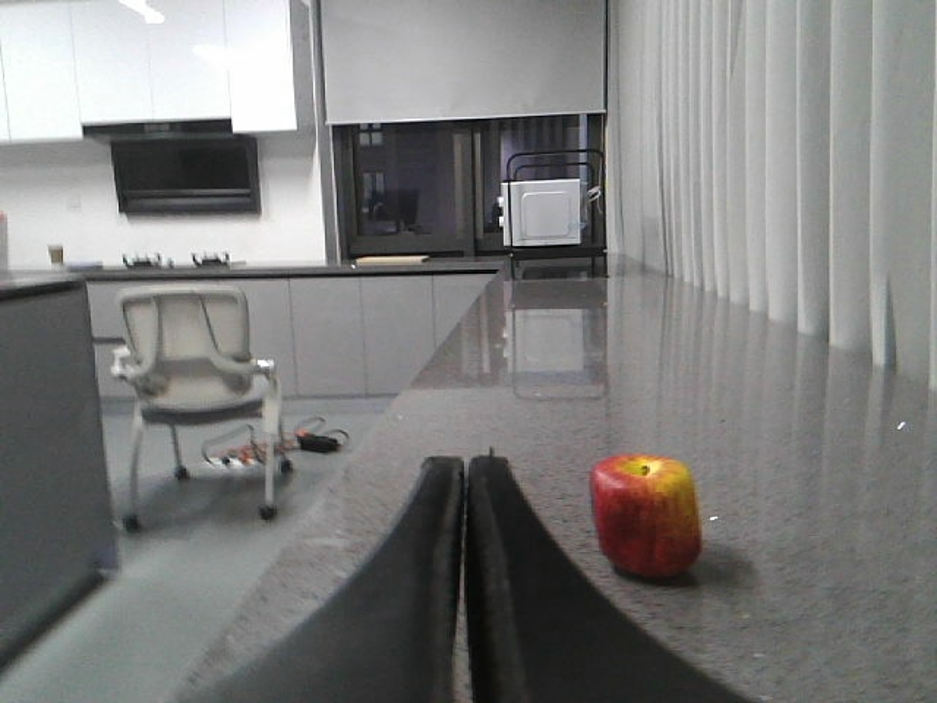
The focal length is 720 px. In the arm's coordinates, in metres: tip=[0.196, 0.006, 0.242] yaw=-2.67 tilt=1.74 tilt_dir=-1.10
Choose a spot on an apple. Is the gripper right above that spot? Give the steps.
Apple: pixel (644, 514)
Going straight down, the gripper lands: below the image
Gap right in the image ≈ 0.106 m
Gap up in the image ≈ 0.276 m
Image right, in the arm's axes = (cos(yaw), sin(yaw)) = (cos(-2.67), sin(-2.67)) = (-0.891, -0.454)
Image up, in the arm's axes = (-sin(yaw), cos(yaw)) = (0.454, -0.891)
Move = gap right * image right + gap up * image up = 0.106 * (-0.891, -0.454) + 0.276 * (0.454, -0.891) = (0.031, -0.294) m
Goal = tip + move = (0.196, 0.006) + (0.031, -0.294) = (0.227, -0.288) m
Length of the move = sqrt(0.031^2 + (-0.294)^2) = 0.296 m
Lined up (within 0.02 m)? 0.296 >= 0.02, so no
